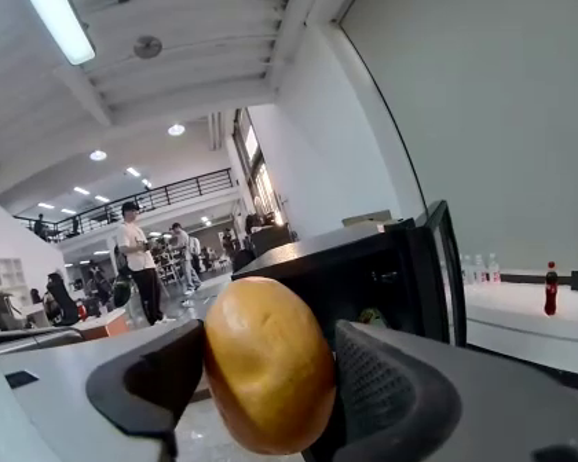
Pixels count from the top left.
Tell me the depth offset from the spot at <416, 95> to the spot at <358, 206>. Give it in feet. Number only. 2.0
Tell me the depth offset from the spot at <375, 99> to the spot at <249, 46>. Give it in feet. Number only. 1.2
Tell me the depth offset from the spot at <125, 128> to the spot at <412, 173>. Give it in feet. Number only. -1.3
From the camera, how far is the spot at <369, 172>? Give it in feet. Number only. 5.0
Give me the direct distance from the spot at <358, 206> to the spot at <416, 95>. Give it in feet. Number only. 3.2
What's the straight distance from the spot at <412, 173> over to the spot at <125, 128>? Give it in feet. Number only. 9.4
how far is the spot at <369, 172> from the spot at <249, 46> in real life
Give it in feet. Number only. 6.0
